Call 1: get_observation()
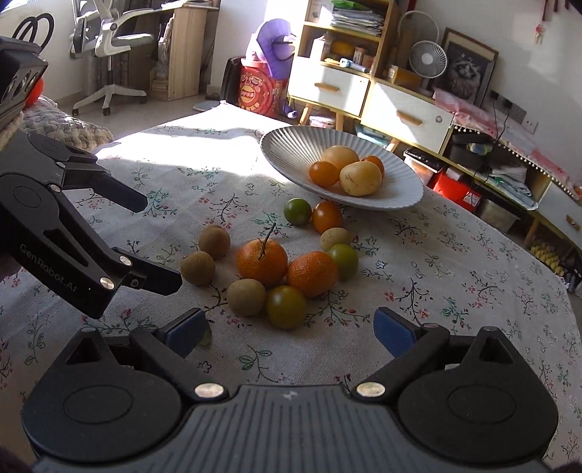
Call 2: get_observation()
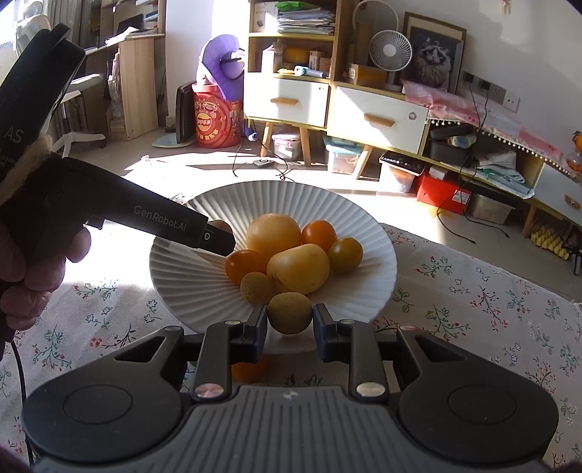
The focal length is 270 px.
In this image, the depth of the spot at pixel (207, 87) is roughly 114cm.
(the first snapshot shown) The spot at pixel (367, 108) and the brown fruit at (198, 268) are 113cm apart.
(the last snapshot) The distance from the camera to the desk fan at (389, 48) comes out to 84cm.
